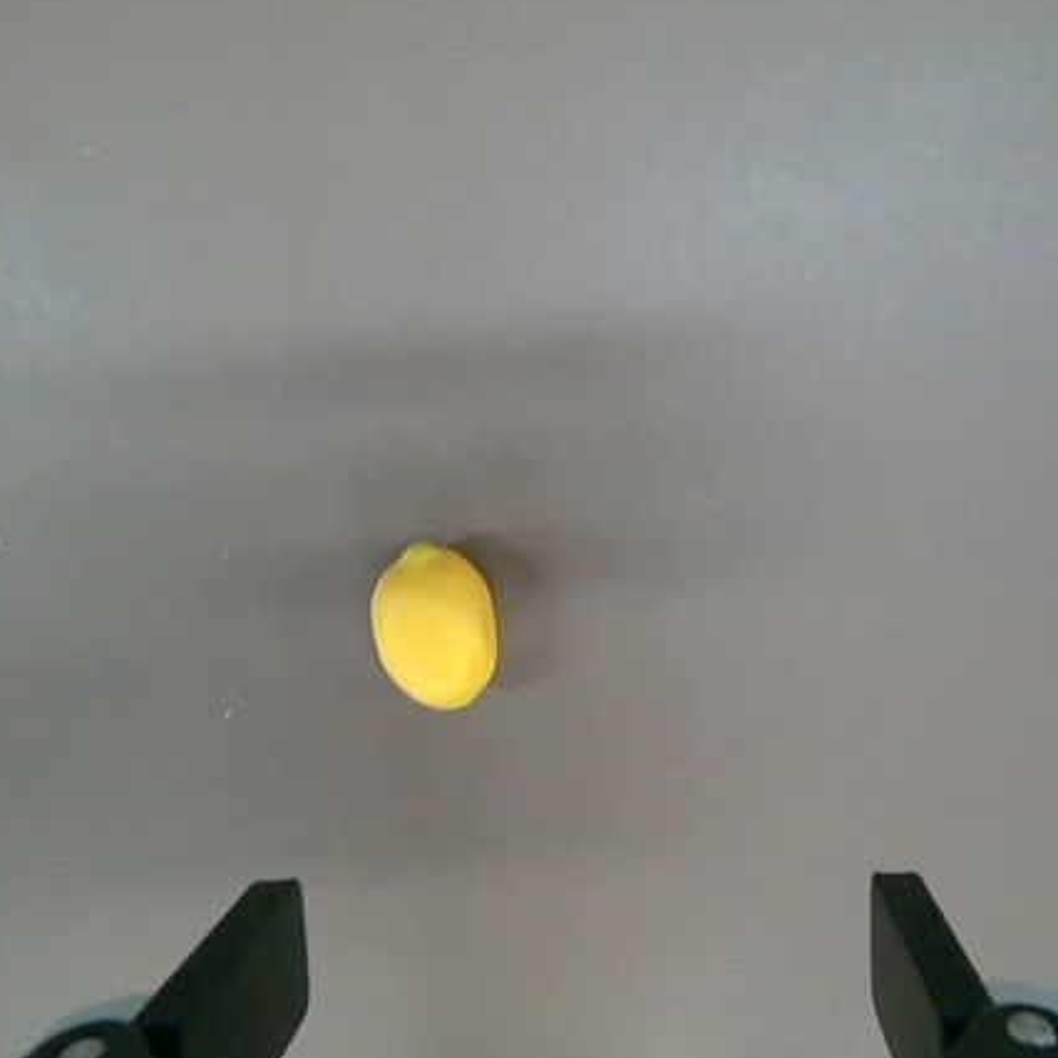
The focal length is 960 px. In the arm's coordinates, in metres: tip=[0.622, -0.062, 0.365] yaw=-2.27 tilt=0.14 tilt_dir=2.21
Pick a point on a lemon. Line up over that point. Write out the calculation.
Lemon: at (433, 624)
Where the gripper would land: (646, 485)
Error right in the image ~ -0.106 m
Error up in the image ~ -0.060 m
Image right, in the arm's axes = (cos(yaw), sin(yaw)) = (cos(-2.27), sin(-2.27)) = (-0.644, -0.765)
Image up, in the arm's axes = (-sin(yaw), cos(yaw)) = (0.765, -0.644)
Move = error right * image right + error up * image up = -0.106 * (-0.644, -0.765) + (-0.060) * (0.765, -0.644) = (0.022, 0.120) m
Target = tip + move = (0.622, -0.062) + (0.022, 0.120) = (0.644, 0.058) m
Distance to move = sqrt(0.022**2 + 0.120**2) = 0.122 m
Already lined up (within 0.02 m)? 0.122 >= 0.02, so no
